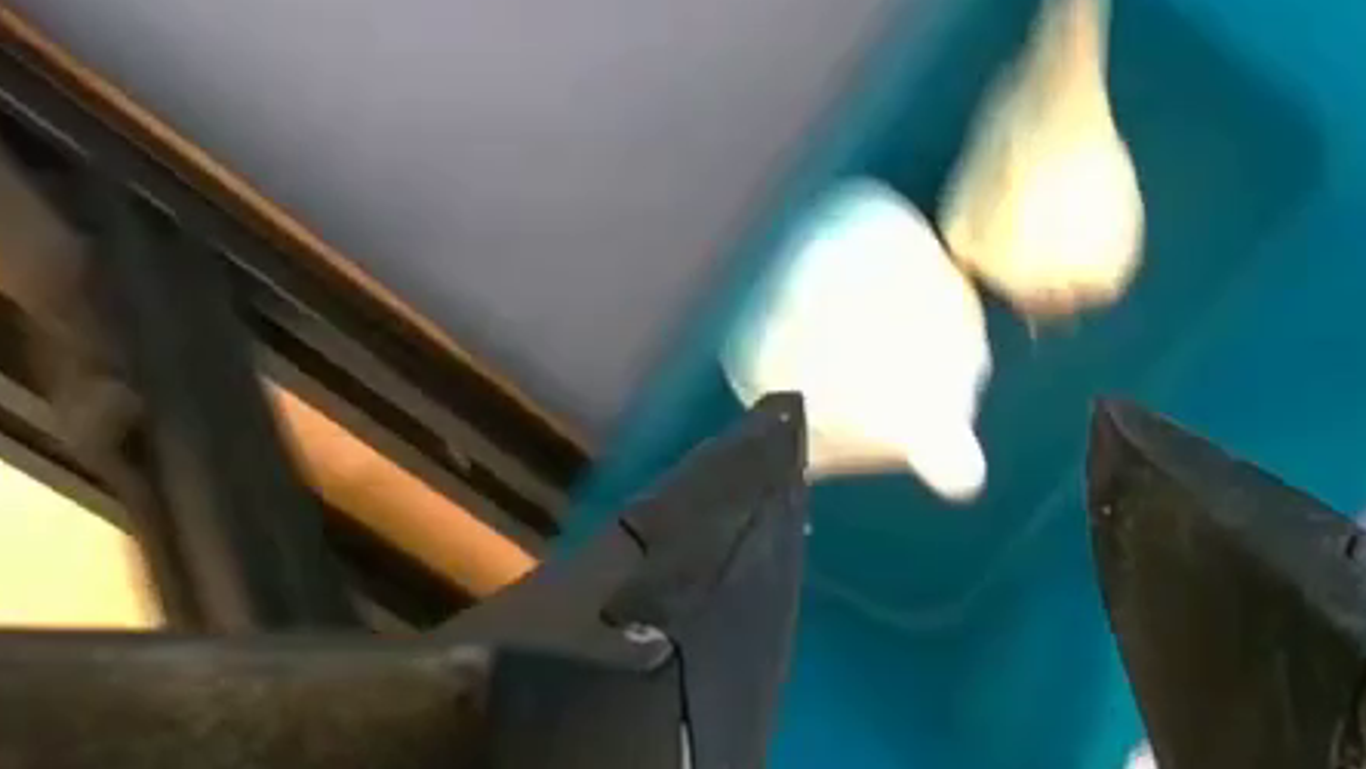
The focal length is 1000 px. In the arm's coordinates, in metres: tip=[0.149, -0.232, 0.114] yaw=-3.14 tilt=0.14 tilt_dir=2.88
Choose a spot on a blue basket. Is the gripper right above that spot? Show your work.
Blue basket: at (1186, 284)
Spot straight below the gripper: (796, 137)
Gap right in the image ≈ 0.095 m
Gap up in the image ≈ -0.038 m
Image right, in the arm's axes = (cos(yaw), sin(yaw)) = (cos(-3.14), sin(-3.14)) = (-1.000, -0.002)
Image up, in the arm's axes = (-sin(yaw), cos(yaw)) = (0.002, -1.000)
Move = gap right × image right + gap up × image up = 0.095 × (-1.000, -0.002) + (-0.038) × (0.002, -1.000) = (-0.095, 0.038) m
Target = tip + move = (0.149, -0.232) + (-0.095, 0.038) = (0.054, -0.194) m
Distance to move = √((-0.095)² + 0.038²) = 0.102 m
Lined up (within 0.02 m)? 0.102 ≥ 0.02, so no
